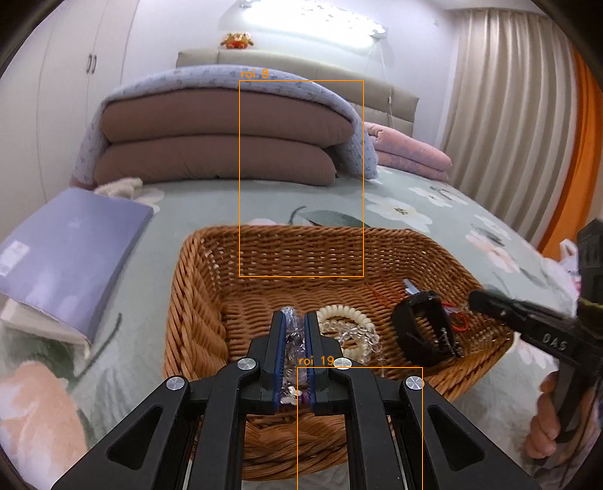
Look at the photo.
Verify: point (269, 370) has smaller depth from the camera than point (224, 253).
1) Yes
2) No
1) Yes
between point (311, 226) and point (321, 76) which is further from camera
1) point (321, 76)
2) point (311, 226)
1) point (321, 76)
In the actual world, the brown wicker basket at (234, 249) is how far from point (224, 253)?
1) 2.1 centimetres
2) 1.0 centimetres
2) 1.0 centimetres
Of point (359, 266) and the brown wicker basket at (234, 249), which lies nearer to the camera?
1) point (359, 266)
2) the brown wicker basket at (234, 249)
2) the brown wicker basket at (234, 249)
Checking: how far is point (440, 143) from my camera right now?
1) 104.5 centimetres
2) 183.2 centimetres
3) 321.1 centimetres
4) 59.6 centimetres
2) 183.2 centimetres
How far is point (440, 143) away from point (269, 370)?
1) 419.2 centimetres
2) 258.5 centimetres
2) 258.5 centimetres
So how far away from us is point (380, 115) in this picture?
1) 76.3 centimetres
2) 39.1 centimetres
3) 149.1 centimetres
3) 149.1 centimetres
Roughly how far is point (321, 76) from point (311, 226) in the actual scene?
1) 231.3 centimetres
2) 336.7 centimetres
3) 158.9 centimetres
3) 158.9 centimetres
